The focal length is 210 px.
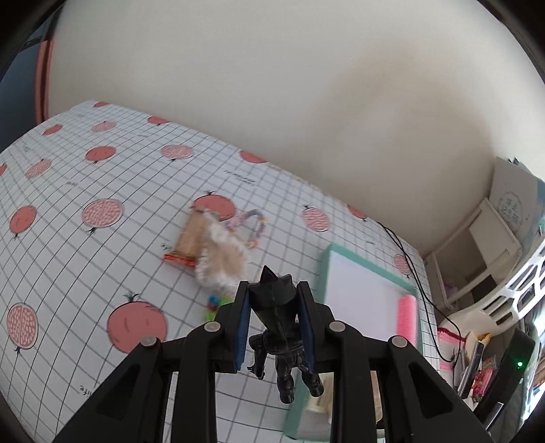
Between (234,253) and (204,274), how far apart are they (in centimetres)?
4.6

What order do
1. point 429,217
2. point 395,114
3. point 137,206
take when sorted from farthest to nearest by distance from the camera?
point 429,217, point 395,114, point 137,206

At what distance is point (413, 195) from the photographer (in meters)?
0.492

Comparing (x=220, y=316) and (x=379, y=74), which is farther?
(x=379, y=74)

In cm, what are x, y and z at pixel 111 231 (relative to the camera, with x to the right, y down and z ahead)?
(-22.3, -0.4, 23.0)

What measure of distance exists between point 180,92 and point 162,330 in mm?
597

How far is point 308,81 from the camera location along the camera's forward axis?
389mm

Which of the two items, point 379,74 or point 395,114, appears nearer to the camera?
point 379,74

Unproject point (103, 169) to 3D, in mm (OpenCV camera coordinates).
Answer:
(-313, -120, 284)

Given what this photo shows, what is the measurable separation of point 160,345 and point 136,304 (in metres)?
0.171

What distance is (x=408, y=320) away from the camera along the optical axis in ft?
0.665

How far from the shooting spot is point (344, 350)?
0.063 m

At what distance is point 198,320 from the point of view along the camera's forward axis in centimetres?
21.4

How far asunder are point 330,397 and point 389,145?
53.3 cm

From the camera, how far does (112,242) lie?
221 mm

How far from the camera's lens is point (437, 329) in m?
0.349

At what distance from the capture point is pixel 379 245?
0.456 metres

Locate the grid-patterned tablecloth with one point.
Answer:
[84, 266]
